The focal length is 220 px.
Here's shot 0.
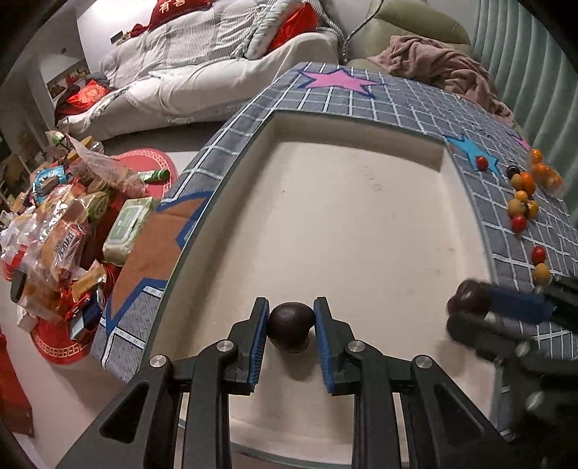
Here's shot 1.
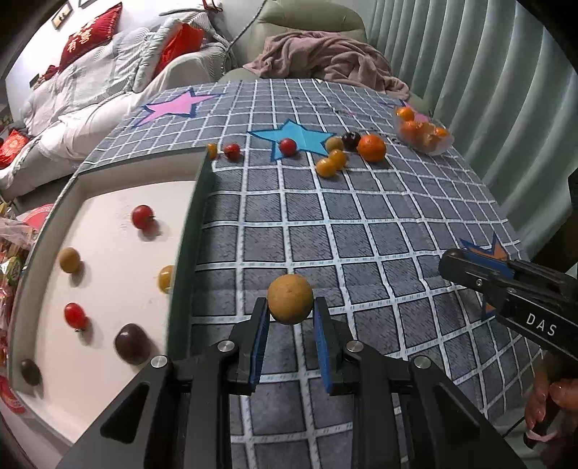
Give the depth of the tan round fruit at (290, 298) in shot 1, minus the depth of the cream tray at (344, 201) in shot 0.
-0.075 m.

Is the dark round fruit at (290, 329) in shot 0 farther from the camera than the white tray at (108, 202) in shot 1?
No.

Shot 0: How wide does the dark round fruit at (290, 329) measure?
Roughly 0.021 m.

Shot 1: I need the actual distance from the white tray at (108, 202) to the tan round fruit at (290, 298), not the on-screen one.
Roughly 0.250 m.

